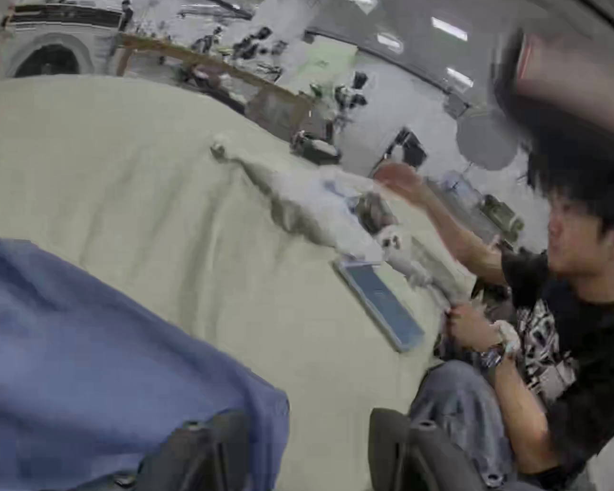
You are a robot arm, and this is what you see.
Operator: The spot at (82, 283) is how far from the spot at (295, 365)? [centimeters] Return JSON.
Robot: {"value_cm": 18}
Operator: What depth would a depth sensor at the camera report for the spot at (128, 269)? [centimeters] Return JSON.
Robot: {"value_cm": 19}
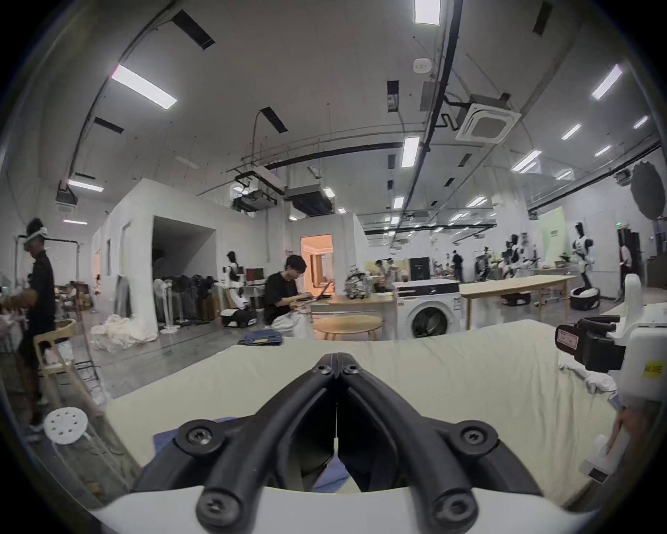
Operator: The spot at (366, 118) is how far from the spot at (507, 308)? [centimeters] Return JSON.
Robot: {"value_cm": 607}
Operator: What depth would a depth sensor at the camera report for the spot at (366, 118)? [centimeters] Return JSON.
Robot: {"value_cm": 457}
